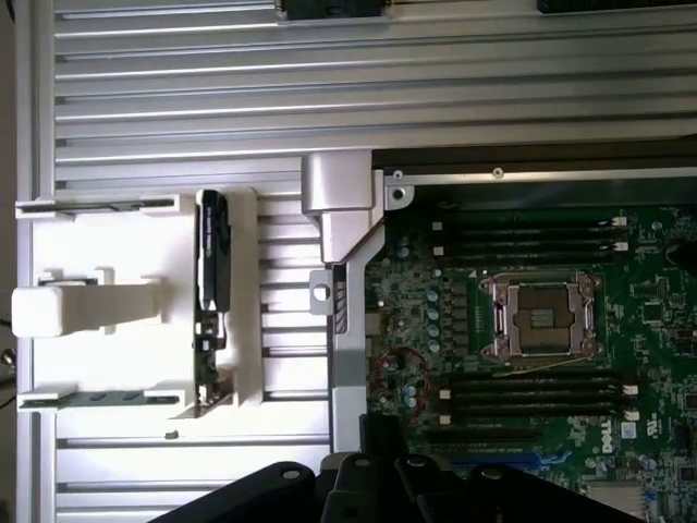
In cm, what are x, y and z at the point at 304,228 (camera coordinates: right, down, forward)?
(-3.9, -3.5, 39.0)

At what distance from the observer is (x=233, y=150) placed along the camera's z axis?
0.40m

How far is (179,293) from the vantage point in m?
0.38

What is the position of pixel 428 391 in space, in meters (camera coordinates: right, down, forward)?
(0.068, 0.106, 0.361)

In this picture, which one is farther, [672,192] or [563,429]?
[563,429]

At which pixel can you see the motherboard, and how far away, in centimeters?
(643, 328), 35.6 centimeters

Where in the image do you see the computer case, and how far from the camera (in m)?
(339, 196), 0.217 m

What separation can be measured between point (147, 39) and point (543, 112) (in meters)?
0.38

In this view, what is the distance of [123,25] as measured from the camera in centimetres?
40.3

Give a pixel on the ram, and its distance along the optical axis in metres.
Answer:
(125, 400), 0.365 metres

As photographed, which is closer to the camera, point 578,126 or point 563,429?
point 563,429

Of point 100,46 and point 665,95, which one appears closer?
point 665,95

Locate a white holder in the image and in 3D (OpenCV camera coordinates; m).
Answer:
(110,233), at (-0.216, -0.030, 0.388)

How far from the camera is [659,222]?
1.175 feet

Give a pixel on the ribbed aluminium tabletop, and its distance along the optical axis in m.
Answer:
[197,98], 0.398 m

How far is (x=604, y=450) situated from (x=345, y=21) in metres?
0.44

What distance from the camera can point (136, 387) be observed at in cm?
38.2

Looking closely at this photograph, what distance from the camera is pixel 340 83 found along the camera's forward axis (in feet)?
1.29

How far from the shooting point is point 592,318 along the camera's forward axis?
35.8 cm

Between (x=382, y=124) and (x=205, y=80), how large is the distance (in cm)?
17.1

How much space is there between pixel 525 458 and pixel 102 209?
0.42m

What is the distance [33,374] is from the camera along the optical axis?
39.3cm
